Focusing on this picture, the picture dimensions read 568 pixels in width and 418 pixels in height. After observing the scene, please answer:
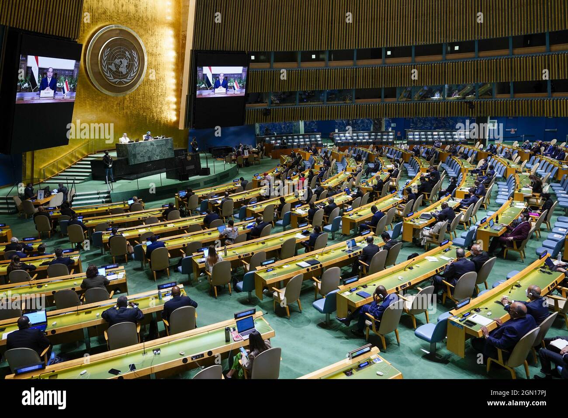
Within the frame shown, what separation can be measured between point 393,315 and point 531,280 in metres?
2.80

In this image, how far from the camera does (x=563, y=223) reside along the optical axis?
11461mm

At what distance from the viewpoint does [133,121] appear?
2450 centimetres

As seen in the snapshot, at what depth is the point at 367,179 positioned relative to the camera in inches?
838

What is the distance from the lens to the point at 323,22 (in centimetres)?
2817

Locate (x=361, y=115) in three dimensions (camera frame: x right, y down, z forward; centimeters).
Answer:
(527, -641, 3027)

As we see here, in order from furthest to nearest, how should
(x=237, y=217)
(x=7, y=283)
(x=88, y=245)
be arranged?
(x=237, y=217) > (x=88, y=245) > (x=7, y=283)

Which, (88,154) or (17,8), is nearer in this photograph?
(17,8)

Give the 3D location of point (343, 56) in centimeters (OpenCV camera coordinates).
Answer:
(401, -1033, 2995)

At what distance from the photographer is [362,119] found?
31406 mm

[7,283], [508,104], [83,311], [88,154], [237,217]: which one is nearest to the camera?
[83,311]

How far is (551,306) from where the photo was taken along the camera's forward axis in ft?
24.4

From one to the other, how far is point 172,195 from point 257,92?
1208cm

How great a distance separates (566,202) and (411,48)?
61.3 ft

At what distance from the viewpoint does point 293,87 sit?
96.3 ft

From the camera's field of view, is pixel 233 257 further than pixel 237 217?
No

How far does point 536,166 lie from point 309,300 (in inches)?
539

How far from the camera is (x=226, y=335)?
6.04 meters

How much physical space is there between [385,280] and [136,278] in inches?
233

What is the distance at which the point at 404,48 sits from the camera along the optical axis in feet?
95.0

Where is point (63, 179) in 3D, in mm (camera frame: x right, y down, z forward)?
(-10043, -1364, 20172)

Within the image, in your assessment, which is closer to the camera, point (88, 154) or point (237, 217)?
point (237, 217)

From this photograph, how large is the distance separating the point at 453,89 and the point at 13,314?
91.0 ft
